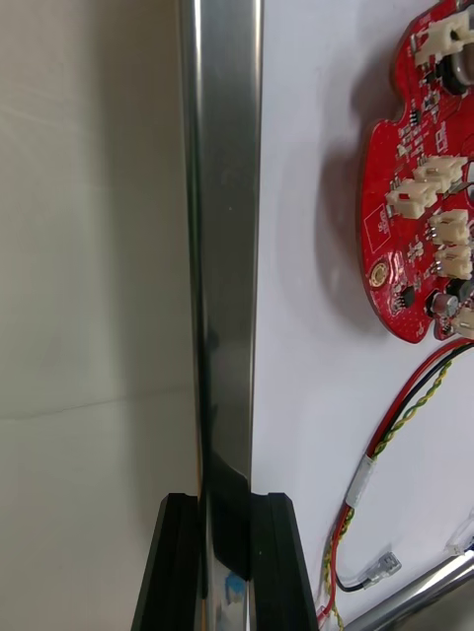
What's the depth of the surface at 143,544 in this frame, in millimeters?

I'd estimate 176 millimeters.

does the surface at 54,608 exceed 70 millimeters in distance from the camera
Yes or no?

yes

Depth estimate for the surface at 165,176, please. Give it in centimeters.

About 11.5 centimeters from the camera.

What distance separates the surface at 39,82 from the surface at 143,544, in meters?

Best guess: 0.182 meters.

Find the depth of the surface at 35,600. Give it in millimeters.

The camera is 171 millimeters from the surface at 35,600.

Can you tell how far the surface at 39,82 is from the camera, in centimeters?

I'd estimate 9.8 centimeters.

